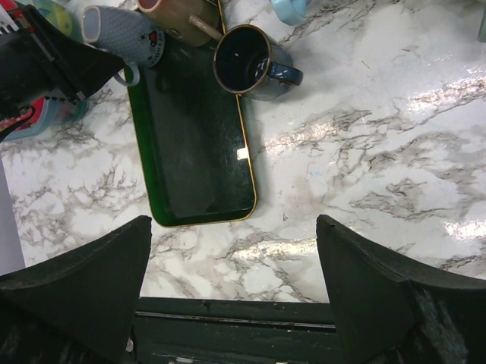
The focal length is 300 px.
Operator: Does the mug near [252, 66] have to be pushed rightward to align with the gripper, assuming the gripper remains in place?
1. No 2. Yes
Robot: 1. No
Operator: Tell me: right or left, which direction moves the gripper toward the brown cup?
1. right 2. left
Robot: 2. left
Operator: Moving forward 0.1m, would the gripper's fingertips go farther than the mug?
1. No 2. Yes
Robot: 1. No
